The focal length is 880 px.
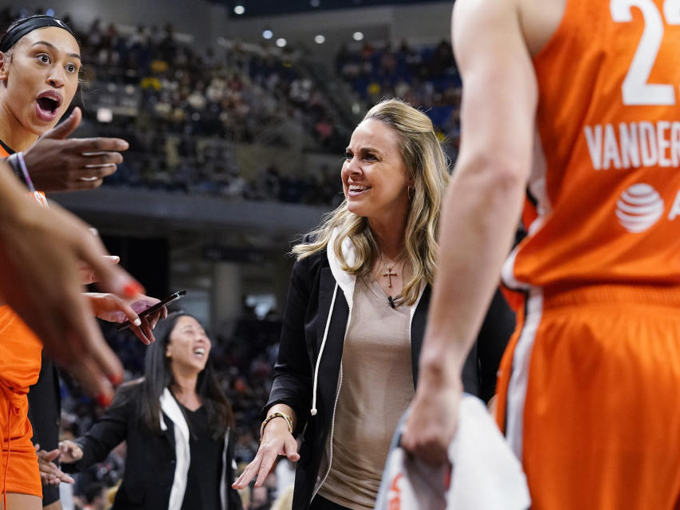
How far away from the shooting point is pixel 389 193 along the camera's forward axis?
122 inches

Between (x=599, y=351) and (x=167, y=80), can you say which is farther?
(x=167, y=80)

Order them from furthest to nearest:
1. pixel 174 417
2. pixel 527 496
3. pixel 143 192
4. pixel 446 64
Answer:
pixel 446 64, pixel 143 192, pixel 174 417, pixel 527 496

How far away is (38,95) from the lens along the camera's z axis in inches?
115

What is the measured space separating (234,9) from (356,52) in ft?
11.7

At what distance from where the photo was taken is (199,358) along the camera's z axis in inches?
220

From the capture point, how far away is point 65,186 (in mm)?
1648

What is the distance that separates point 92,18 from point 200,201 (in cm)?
736

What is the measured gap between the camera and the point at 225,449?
210 inches

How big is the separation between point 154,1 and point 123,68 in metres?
5.10

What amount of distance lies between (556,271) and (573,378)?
0.20 m

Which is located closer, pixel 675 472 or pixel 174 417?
pixel 675 472

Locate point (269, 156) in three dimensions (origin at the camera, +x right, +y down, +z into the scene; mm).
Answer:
(-1544, -2167, 19353)

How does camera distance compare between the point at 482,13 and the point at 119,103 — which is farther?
the point at 119,103

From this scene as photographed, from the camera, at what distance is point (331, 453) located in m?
2.84

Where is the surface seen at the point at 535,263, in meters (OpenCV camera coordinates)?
(0.37, 0.02, 1.68)

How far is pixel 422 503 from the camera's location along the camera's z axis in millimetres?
1500

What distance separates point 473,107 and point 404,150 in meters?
1.60

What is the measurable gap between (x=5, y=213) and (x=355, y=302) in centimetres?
203

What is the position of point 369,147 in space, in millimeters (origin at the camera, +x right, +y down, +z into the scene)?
(106, -385, 3158)

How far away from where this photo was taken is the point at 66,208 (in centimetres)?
1587

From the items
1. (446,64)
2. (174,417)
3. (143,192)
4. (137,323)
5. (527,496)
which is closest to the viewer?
(527,496)

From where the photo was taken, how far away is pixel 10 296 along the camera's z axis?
106cm
